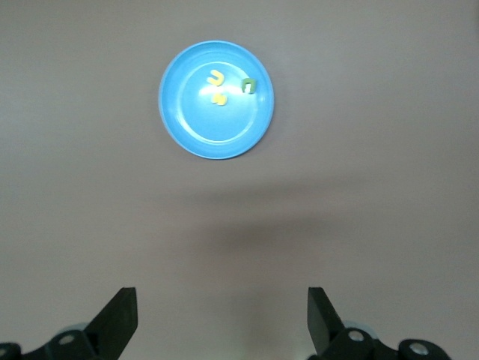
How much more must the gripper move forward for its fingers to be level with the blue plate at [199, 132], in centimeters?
Approx. 37.5 cm.
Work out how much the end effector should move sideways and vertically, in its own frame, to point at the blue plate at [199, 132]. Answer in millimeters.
It's 67 mm left and 122 mm up in the gripper's frame.
